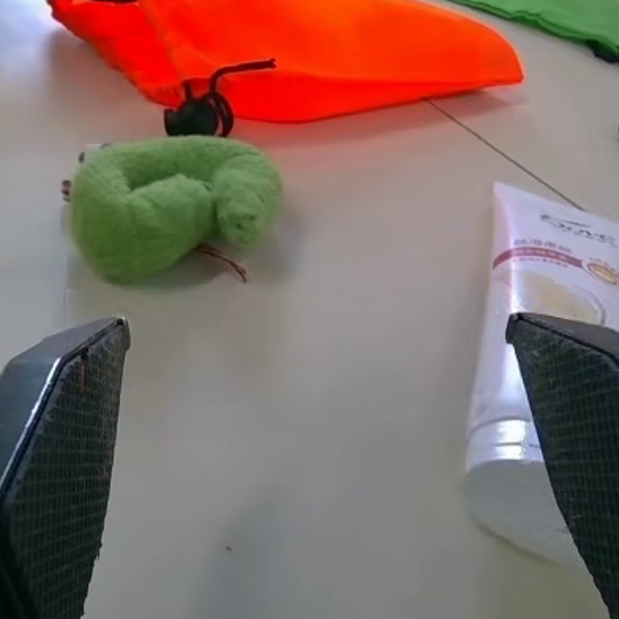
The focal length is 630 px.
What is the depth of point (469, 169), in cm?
29.6
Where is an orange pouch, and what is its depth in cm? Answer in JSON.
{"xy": [354, 46], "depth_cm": 29.9}
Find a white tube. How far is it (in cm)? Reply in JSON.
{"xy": [561, 258], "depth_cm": 22.3}
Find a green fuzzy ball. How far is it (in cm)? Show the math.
Position in the image: (150, 199)
Edges: (71, 220), (280, 190)
Apparent size = sqrt((280 - 71)^2 + (220 - 190)^2) = 211 px
True size ≈ 7.1 cm
Distance from the camera = focal length * true size / apparent size = 630 * 7.1 / 211 = 21.2 cm
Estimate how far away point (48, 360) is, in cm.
7.7
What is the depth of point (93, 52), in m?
0.317
